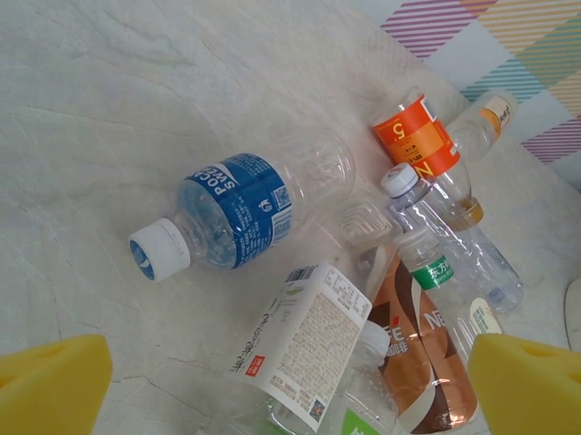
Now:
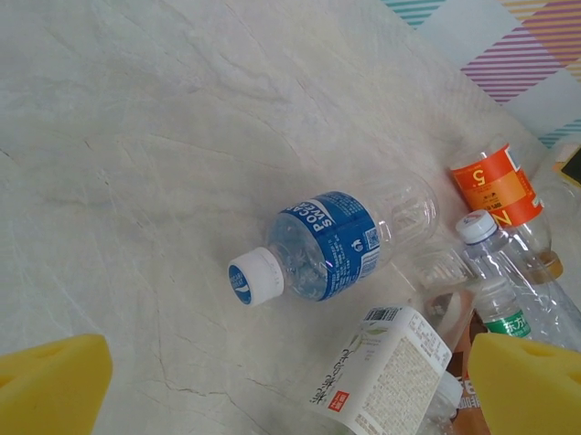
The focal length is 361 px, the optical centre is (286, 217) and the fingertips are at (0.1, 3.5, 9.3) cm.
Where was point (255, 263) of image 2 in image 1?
[154, 235]
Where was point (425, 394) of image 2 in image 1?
[345, 346]
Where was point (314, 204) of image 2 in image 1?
[217, 167]
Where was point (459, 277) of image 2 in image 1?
[381, 229]
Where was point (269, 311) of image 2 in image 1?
[187, 285]
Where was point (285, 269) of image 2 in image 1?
[190, 238]
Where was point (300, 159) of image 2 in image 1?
[211, 125]
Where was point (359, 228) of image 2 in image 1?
[265, 188]
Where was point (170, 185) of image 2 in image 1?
[58, 163]
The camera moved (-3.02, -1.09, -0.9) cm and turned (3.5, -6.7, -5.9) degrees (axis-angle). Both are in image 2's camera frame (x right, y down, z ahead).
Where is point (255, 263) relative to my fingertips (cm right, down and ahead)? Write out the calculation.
Same point in image 1: (154, 235)
Lens distortion: small
Without the rotation = (154, 235) rotated by (-3.5, 6.7, 5.9) degrees = (197, 245)
Parallax in x = 197 - 255 = -58 px
Pixels from centre = 197 - 286 = -89 px
Depth = (focal length × move right - pixels from centre × move ahead) / parallax = (361 × (-3.02) - (-89) × (-0.9)) / (-58) = (-1090.22 - 80.1) / (-58) = -1170.32 / (-58) = 20.2 cm
Right of the camera = (x - centre x) × depth / focal length = (255 - 286) × 20.2 / 361 = -1.7 cm
Down from the camera = (y - centre y) × depth / focal length = (263 - 217) × 20.2 / 361 = 2.6 cm
From the fingertips = (right, down, depth) - fingertips = (-1.7, 2.6, 20.2) - (0.1, 3.5, 9.3) = (-1.8, -0.9, 10.9) cm
Would the fingertips close on that exact spot? no
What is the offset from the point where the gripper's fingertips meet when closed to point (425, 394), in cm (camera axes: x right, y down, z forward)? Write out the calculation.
Same point in image 1: (345, 346)
Lens distortion: small
Without the rotation = (345, 346) rotated by (-3.5, 6.7, 5.9) degrees = (376, 383)
Parallax in x = 376 - 425 = -49 px
Pixels from centre = 376 - 286 = 90 px
Depth = (focal length × move right - pixels from centre × move ahead) / parallax = (361 × (-3.02) - 90 × (-0.9)) / (-49) = (-1090.22 - (-81)) / (-49) = -1009.22 / (-49) = 20.6 cm
Right of the camera ≈ 8.1 cm
Down from the camera ≈ 10.2 cm
From the fingertips = (right, down, depth) - fingertips = (8.1, 10.2, 20.6) - (0.1, 3.5, 9.3) = (8.0, 6.7, 11.3) cm
Would the fingertips close on that exact spot? no
